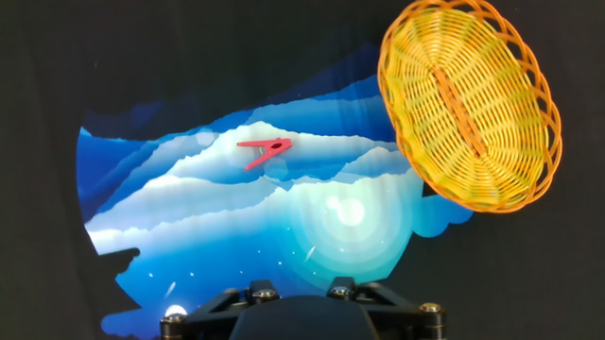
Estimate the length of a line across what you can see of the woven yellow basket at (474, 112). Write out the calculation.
Real size ≈ 14.3 cm
Edge pixels: (397, 132), (542, 75)
Size in pixels = √((542 - 397)² + (132 - 75)²) = 156 px
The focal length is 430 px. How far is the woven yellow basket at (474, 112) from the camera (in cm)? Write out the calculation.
Distance from the camera = focal length · real size / size in pixels = 430 · 14.3 / 156 = 39.4 cm
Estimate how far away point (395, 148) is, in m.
0.45
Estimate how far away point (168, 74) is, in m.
0.45
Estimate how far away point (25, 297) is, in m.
0.46
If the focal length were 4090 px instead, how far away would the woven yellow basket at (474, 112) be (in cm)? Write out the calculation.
Distance from the camera = focal length · real size / size in pixels = 4090 · 14.3 / 156 = 374.9 cm
